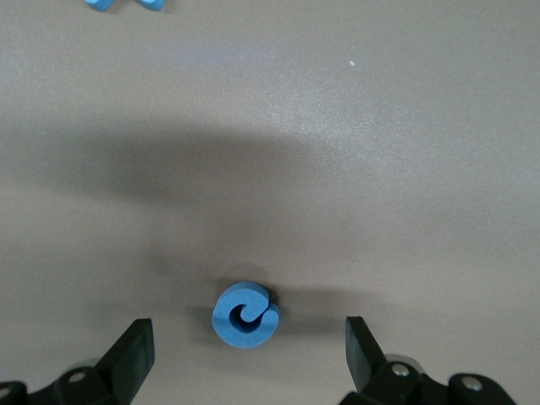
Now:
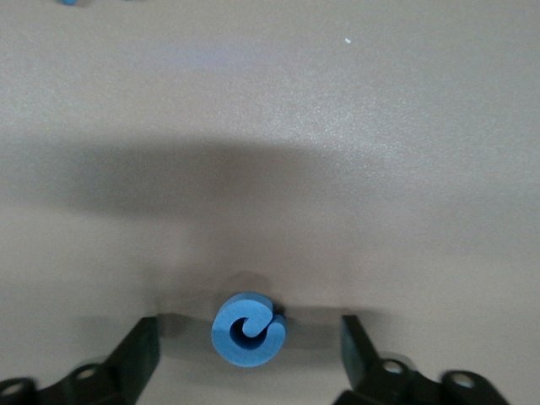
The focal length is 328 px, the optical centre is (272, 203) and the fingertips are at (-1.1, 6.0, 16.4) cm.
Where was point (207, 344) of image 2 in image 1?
[207, 326]
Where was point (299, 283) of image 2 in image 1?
[294, 276]
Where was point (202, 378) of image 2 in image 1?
[200, 356]
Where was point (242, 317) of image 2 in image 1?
[241, 303]
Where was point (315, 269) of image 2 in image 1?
[309, 264]
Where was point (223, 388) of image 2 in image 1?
[219, 366]
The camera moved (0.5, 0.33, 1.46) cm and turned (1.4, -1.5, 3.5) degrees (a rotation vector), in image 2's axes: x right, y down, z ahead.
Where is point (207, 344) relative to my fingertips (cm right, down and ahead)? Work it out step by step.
In image 1: (207, 326)
Lens distortion: small
With the camera's turn undone = (207, 326) rotated by (-1.4, 1.5, -3.5) degrees = (223, 338)
Shift in x = 223 - 207 = 16 px
Pixels from centre = 223 - 272 = -49 px
Depth = (focal length * move right - pixels from centre * move ahead) / shift = (328 * 0.5 - (-49) * 1.46) / 16 = (164 - (-71.54)) / 16 = 235.54 / 16 = 14.7 cm
Right of the camera = (x - centre x) * depth / focal length = (207 - 272) * 14.7 / 328 = -2.9 cm
Down from the camera = (y - centre y) * depth / focal length = (344 - 203) * 14.7 / 328 = 6.3 cm
Offset = (right, down, depth) - fingertips = (-2.9, 6.3, 14.7) - (-1.1, 6.0, 16.4) = (-1.8, 0.3, -1.7) cm
Between the fingers? yes
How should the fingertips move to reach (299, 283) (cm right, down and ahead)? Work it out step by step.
In image 1: (294, 276)
Lens distortion: small
With the camera's turn undone = (294, 276) rotated by (-1.4, 1.5, -3.5) degrees = (307, 283)
Shift in x = 307 - 299 = 8 px, too small to triangulate
Depth ≈ 14.6 cm
Right of the camera = (x - centre x) * depth / focal length = (299 - 272) * 14.6 / 328 = 1.2 cm
Down from the camera = (y - centre y) * depth / focal length = (283 - 203) * 14.6 / 328 = 3.6 cm
Offset = (right, down, depth) - fingertips = (1.2, 3.6, 14.6) - (-1.1, 6.0, 16.4) = (2.3, -2.4, -1.8) cm
Between the fingers? no
